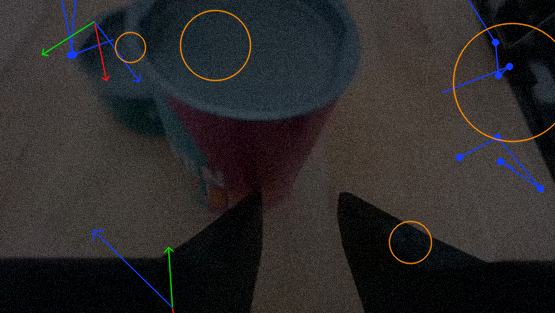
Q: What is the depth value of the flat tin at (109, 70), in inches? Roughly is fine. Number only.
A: 5
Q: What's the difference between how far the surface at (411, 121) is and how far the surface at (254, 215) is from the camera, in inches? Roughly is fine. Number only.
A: 4
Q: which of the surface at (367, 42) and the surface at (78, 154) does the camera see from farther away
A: surface at (367, 42)
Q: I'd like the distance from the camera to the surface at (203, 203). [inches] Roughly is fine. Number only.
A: 5
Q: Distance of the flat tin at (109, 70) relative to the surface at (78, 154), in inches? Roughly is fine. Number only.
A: 2
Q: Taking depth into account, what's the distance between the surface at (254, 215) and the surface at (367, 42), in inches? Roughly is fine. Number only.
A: 7
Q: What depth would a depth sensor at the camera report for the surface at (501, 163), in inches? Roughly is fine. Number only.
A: 7
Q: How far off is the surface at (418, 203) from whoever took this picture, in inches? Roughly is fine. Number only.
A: 6
